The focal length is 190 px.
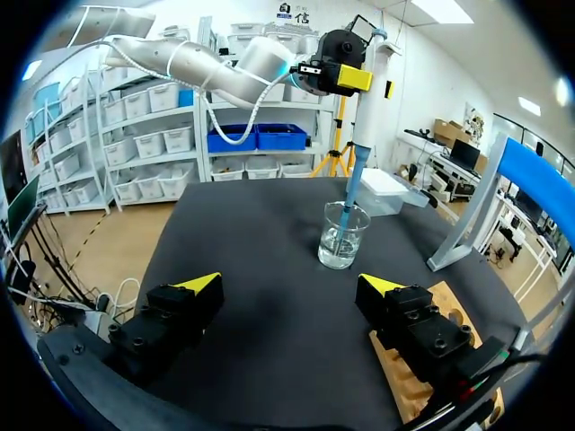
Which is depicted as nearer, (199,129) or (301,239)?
(301,239)

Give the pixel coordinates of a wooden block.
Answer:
[402,381]

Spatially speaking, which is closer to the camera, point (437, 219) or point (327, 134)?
point (437, 219)

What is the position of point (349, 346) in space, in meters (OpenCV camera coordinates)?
(0.066, 0.155, 0.168)

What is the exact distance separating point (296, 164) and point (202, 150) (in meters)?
1.028

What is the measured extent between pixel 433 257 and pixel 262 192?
0.396 metres

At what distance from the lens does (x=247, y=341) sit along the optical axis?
17.0 centimetres

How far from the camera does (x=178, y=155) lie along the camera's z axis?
4.717ft

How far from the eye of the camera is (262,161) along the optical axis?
187.8 cm

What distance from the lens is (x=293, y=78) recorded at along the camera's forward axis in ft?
1.005

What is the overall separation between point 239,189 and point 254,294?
0.294 metres

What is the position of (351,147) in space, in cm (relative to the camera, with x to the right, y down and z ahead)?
(60.8, -63.4, 177.6)

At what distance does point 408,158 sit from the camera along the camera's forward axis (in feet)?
7.492

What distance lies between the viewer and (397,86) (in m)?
1.884

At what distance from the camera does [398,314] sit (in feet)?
0.198

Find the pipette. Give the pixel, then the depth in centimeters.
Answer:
(364, 108), 16.9 centimeters

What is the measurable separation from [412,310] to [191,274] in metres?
0.270

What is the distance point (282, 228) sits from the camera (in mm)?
344

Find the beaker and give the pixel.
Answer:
(342, 235)

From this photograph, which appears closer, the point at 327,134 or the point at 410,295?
the point at 410,295
